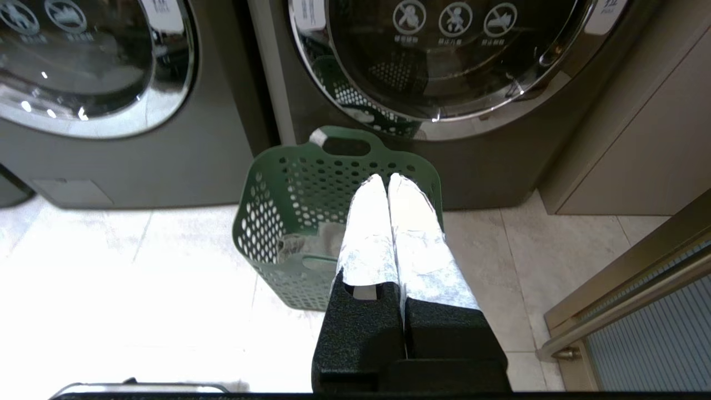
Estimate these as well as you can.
1. Estimate the depth separation of the point at (580,217) relative to the point at (341,34).
~442 millimeters
2. How far back from the lens is the point at (181,359)?
~822 millimeters
3. I need the actual distance from the point at (285,269) to the point at (238,261), not the on-screen one.
~365 millimeters
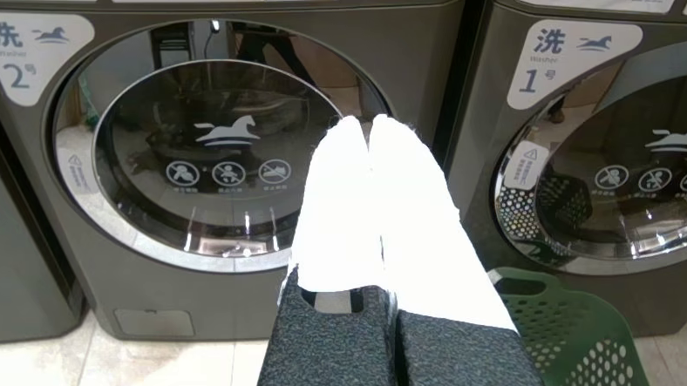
4. Estimate the depth separation of the point at (41,298) relative to the point at (25,73).
~446 millimeters
5. How far back from the lens is the point at (268,43)?
~758 millimeters
6. I need the actual distance from the point at (196,325) to the point at (223,91), not the on-screen one.
~657 millimeters
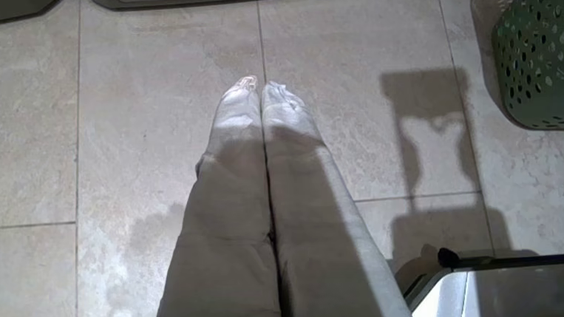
7. Estimate the depth separation of the point at (245,55) relative to the point at (508,310).
~311 millimeters
8. How far back from the lens is the point at (437,295)?
~564 millimeters
9. I need the actual distance from the point at (508,310) to the point at (479,239), not the on-screen one.
~290 millimeters
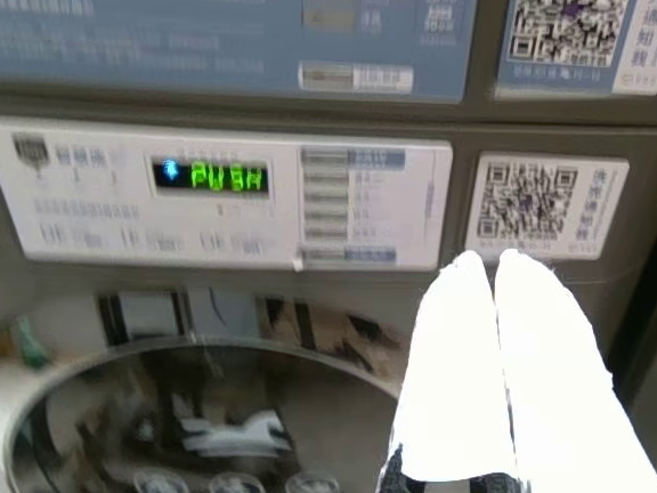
10. Estimate the depth separation of the point at (151,414) relative to the point at (397,73).
~256 millimeters
11. How far back from the lens is the point at (164,91)?
~455 millimeters
12. I need the actual distance from the point at (127,297) to the point at (565,120), not the on-screen one.
~339 millimeters
